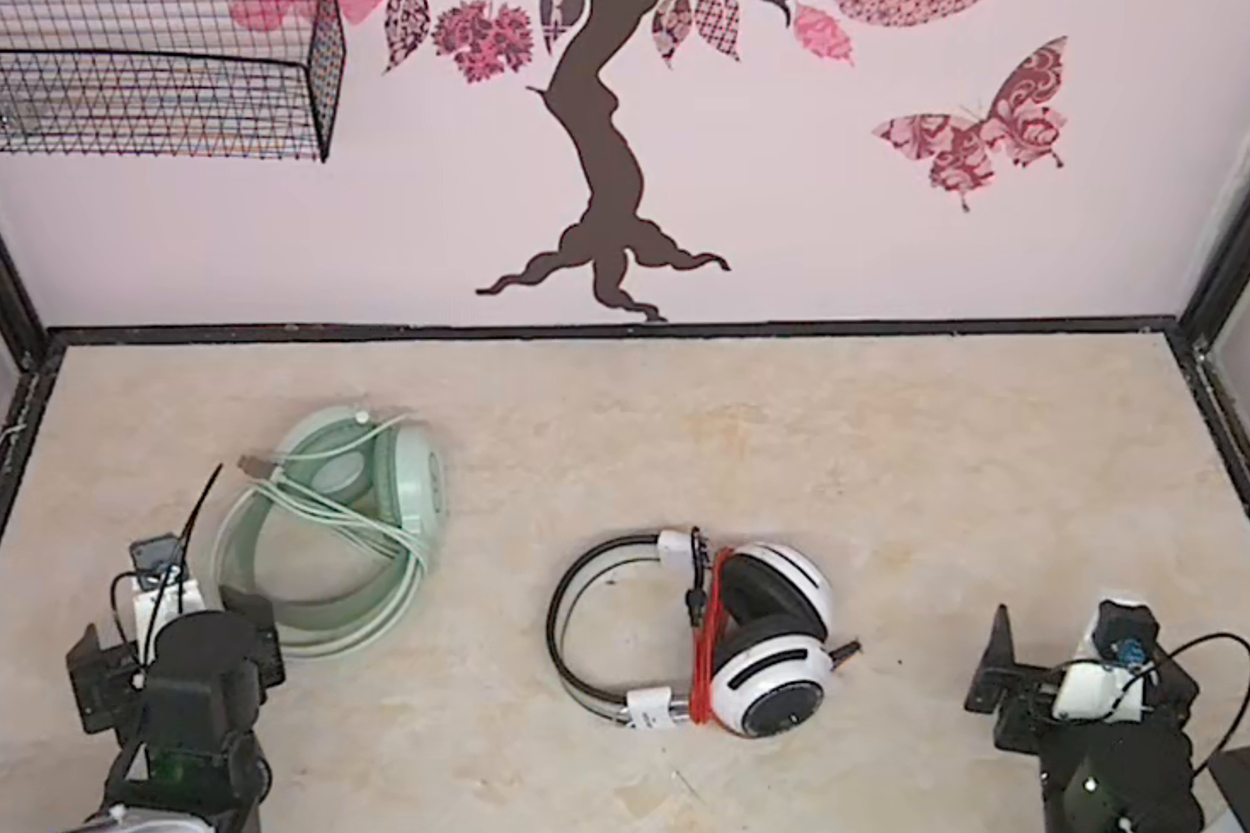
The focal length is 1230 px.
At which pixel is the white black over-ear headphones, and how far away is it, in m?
(768, 649), 0.899 m
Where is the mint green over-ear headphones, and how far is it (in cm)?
(334, 539), 106.4 cm
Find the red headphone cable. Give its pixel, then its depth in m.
(711, 595), 0.952 m
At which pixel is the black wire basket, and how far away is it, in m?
(198, 22), 0.959 m
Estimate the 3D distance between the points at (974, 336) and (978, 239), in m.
0.098
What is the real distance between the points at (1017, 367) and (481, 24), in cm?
60.3
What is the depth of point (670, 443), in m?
1.151
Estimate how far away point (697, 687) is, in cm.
91.7
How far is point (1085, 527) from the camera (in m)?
1.089
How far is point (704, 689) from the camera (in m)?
0.915
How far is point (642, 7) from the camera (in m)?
1.022
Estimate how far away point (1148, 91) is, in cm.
109.4
